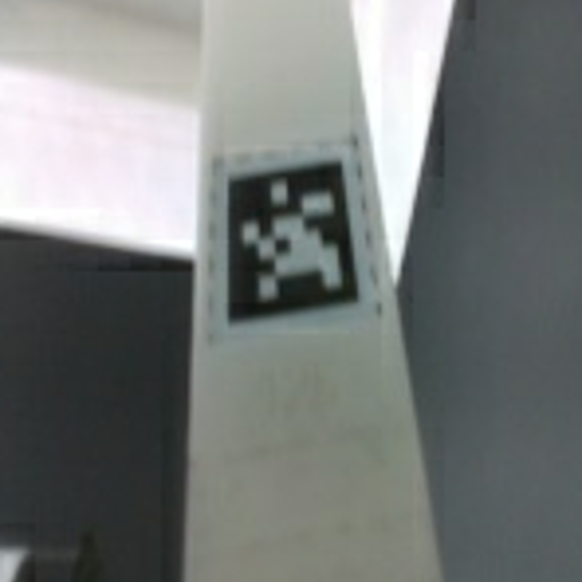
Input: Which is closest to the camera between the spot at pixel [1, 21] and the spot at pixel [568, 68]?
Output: the spot at pixel [1, 21]
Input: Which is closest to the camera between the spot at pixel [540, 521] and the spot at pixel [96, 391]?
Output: the spot at pixel [96, 391]
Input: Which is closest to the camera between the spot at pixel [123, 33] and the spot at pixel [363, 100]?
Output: the spot at pixel [363, 100]
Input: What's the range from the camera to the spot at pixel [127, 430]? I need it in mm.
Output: around 244 mm
